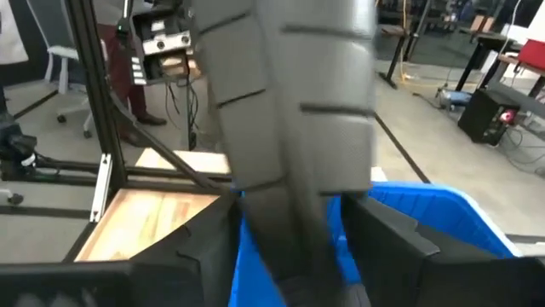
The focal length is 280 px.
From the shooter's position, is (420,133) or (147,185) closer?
(147,185)

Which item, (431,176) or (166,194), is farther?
(431,176)

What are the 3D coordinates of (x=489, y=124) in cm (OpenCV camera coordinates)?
(235.0, -28.7, 297.0)

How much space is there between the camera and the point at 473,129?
10.367 ft

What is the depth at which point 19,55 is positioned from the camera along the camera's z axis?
8.901ft

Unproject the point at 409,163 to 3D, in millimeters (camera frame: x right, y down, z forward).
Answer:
(1302, 111, 2622)

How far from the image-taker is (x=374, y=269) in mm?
82

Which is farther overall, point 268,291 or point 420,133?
point 420,133

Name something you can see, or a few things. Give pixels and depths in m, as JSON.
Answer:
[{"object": "grooved sole", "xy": [289, 196], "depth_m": 0.085}]

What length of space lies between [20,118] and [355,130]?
131.01 inches

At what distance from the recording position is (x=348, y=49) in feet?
0.275

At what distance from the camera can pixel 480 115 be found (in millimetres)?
3084

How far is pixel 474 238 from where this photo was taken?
0.474 meters

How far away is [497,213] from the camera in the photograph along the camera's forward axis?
2170 mm

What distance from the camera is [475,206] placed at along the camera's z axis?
502 millimetres

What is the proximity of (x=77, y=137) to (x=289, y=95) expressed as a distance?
2823 mm

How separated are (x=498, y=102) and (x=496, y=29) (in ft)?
4.578
